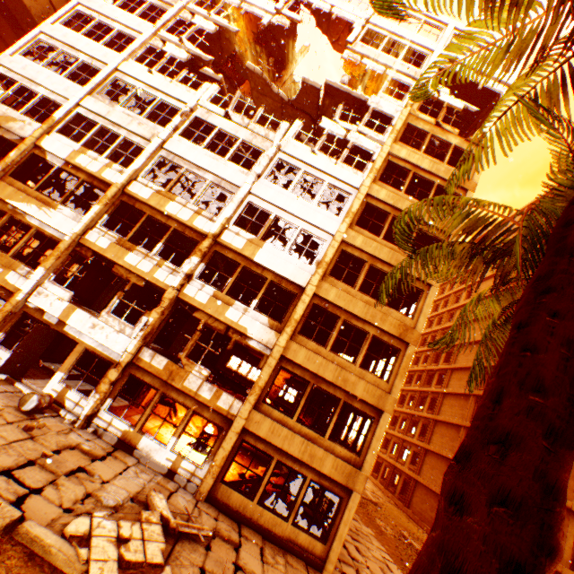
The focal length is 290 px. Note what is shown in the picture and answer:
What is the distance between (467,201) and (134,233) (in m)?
13.0

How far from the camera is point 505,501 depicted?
1.00m

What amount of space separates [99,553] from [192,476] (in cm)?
493

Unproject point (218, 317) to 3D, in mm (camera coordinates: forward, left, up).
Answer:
(11891, 2843, -1282)

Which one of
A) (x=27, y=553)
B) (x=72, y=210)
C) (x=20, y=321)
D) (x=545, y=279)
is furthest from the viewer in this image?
(x=72, y=210)

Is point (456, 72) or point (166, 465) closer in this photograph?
point (166, 465)

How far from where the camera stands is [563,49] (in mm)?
4008

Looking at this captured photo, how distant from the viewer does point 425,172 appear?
15.2m

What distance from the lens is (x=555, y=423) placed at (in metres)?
1.09

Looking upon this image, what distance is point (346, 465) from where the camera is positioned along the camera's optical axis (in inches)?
419

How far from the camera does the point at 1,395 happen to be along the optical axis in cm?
938

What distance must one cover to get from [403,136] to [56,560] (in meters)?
25.7

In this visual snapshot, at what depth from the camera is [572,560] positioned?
15.3 m

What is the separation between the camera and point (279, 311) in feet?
65.9

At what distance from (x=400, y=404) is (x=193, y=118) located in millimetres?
40711

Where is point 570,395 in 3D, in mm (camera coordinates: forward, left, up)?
(1152, -1140, -438)

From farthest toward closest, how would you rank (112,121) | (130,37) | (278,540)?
(130,37)
(112,121)
(278,540)

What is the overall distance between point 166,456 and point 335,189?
14.5m

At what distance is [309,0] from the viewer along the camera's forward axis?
61.1ft

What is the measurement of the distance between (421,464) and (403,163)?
97.1 feet

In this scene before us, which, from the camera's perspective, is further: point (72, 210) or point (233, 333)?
point (72, 210)

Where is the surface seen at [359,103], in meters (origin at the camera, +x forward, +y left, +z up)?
(16.80, -4.23, 10.73)
